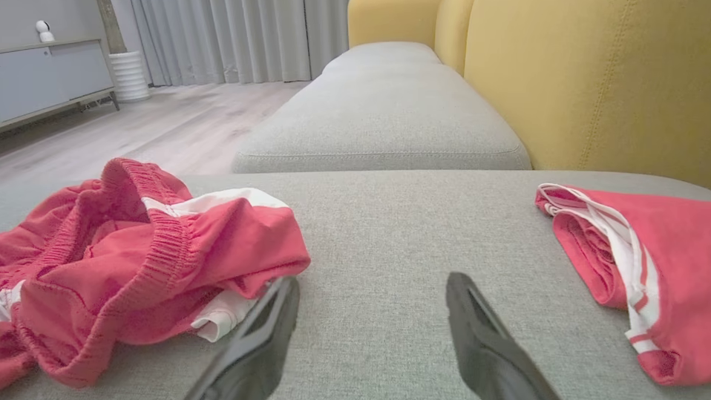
<question>Is it the case that the spot at (x=165, y=62) is closer to the camera than the shorts at (x=107, y=271)?</question>
<answer>no</answer>
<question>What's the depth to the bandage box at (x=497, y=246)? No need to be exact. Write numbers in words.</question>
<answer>can't see any bandage box</answer>
